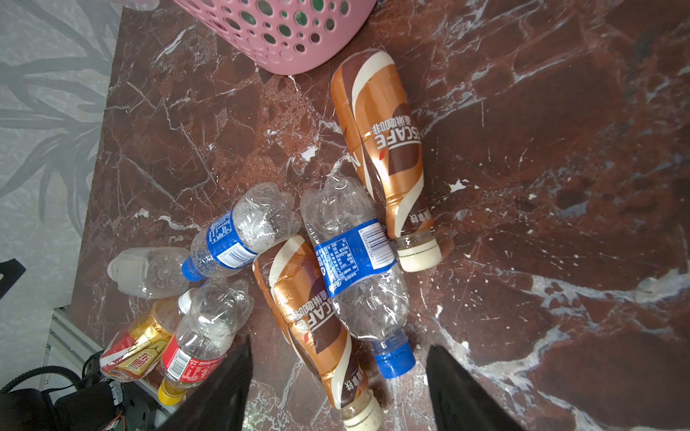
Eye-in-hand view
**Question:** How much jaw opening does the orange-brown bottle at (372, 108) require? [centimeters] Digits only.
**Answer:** 5.1

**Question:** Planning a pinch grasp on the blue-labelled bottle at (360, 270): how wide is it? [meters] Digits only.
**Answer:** 0.060

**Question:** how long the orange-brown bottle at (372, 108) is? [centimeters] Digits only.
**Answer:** 16.3

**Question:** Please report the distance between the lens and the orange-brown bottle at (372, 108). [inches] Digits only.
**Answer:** 7.1

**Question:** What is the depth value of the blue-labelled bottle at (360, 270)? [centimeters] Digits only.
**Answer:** 19.7

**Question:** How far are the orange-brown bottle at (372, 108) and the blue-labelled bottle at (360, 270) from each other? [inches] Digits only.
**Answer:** 4.6

